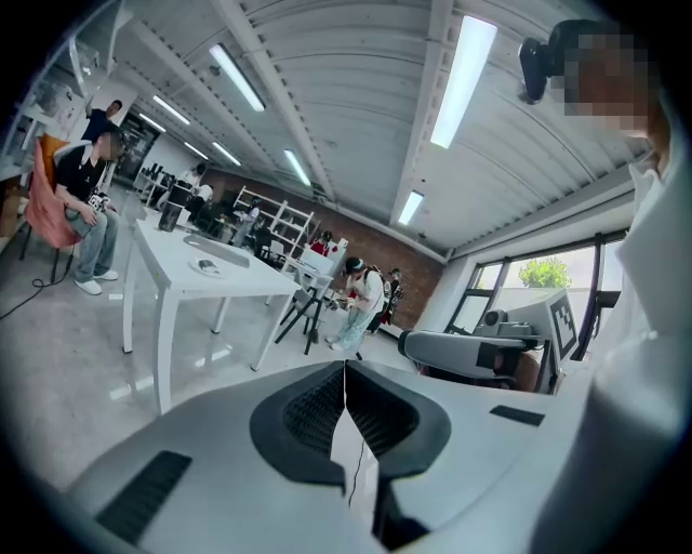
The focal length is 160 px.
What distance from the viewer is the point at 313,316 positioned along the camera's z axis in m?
1.615

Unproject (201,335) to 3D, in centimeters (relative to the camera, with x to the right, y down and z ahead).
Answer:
(-114.7, 46.5, 103.3)

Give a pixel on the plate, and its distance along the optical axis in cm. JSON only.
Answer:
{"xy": [207, 269], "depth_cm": 46.3}

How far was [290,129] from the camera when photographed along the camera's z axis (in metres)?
2.123

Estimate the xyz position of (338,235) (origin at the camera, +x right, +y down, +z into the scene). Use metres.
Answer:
(-0.152, -1.223, 4.568)

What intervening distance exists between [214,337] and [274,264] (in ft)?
7.810

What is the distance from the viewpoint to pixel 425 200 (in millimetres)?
2725

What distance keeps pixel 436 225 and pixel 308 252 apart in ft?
9.261

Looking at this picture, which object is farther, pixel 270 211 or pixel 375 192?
pixel 270 211

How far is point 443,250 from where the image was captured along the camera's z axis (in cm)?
407.6

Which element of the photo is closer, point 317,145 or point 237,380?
point 237,380

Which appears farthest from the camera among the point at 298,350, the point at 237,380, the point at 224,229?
the point at 224,229

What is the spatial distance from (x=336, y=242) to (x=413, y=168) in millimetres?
2835

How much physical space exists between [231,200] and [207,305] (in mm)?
5195

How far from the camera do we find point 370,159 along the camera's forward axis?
247.1 centimetres

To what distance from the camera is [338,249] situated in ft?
13.507

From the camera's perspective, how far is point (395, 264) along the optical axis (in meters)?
4.367

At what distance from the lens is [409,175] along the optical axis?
2084mm
